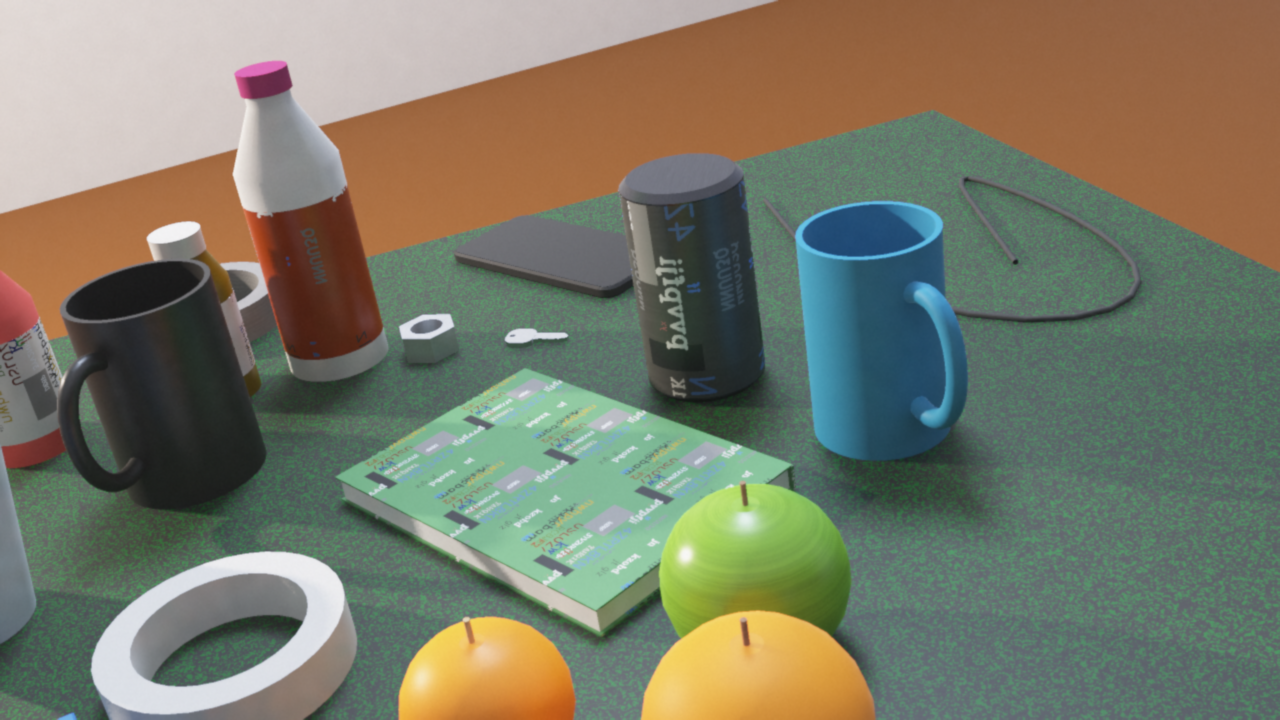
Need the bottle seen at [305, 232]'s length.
19.2 centimetres

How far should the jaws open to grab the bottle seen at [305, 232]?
6.1 centimetres

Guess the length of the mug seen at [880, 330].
12.7 centimetres

